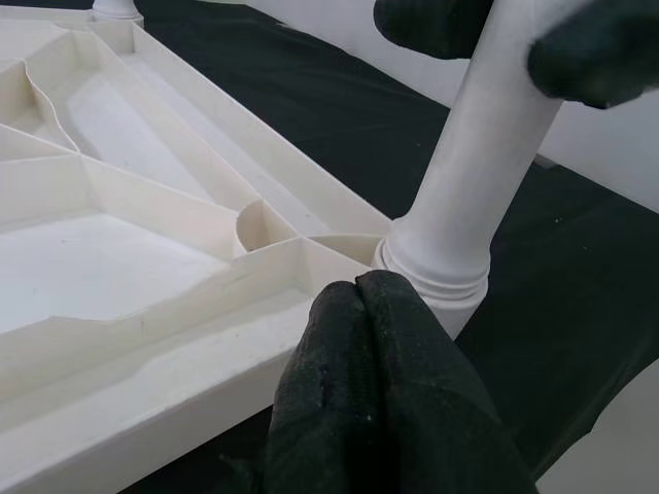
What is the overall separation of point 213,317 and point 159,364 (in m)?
0.030

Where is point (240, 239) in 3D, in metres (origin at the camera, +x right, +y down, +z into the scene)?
(-0.043, -0.004, 0.198)

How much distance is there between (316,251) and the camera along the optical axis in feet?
0.628

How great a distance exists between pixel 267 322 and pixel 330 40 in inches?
27.72

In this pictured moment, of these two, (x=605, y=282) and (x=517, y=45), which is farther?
(x=605, y=282)

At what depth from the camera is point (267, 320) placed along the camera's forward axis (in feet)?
0.620

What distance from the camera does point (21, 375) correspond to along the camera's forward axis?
140 mm

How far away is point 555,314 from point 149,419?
0.239m

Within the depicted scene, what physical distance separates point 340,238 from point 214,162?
10.0cm

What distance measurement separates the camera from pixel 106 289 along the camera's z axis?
0.196 metres

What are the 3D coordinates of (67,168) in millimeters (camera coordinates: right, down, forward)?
(-137, -42, 216)

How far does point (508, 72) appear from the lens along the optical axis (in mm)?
124

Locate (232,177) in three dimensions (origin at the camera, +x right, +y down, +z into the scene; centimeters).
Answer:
(-5.7, -4.1, 24.1)

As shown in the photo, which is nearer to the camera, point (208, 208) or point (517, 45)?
point (517, 45)

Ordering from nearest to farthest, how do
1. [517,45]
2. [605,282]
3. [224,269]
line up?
[517,45], [224,269], [605,282]

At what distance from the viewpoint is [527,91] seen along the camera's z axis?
0.125 m

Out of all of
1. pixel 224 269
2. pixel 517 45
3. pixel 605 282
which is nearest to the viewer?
pixel 517 45

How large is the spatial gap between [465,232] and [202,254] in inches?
5.23

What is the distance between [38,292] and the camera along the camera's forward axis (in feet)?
0.617

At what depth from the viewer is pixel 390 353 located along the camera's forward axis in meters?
0.065

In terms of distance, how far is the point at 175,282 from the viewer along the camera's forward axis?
8.03 inches

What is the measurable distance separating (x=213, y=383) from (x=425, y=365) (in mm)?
102

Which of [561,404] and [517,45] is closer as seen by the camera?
[517,45]
